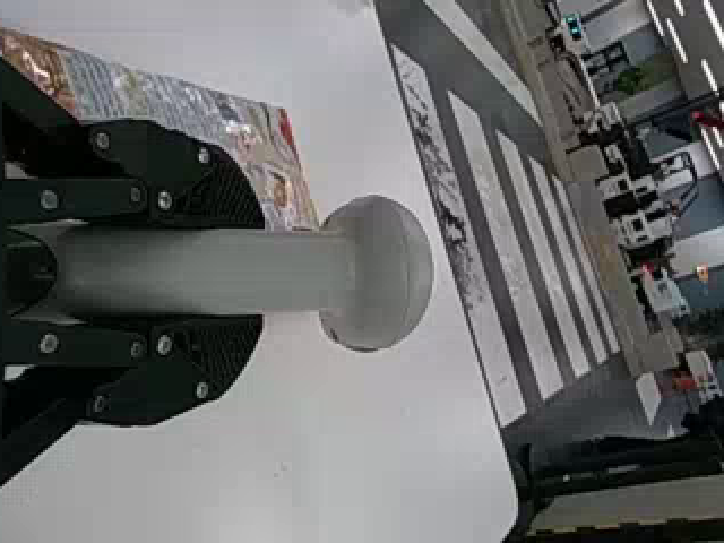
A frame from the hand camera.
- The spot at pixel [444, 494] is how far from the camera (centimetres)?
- 50 centimetres
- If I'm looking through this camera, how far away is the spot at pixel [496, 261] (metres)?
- 3.14 metres
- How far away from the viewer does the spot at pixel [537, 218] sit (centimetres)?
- 441 centimetres
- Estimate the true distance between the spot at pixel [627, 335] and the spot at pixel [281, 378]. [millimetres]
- 6550 millimetres
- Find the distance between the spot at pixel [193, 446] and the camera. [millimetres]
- 314 millimetres
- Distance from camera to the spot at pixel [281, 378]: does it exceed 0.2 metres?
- Yes
